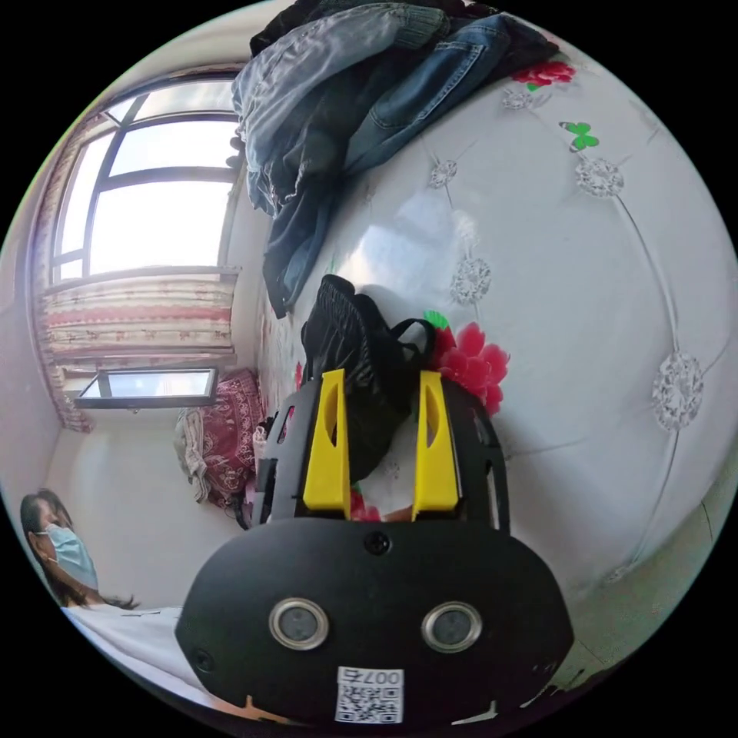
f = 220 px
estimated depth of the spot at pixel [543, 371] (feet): 0.3
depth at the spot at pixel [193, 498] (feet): 4.0
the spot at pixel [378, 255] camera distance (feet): 0.8
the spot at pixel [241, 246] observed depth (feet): 4.3
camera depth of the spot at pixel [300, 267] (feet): 1.6
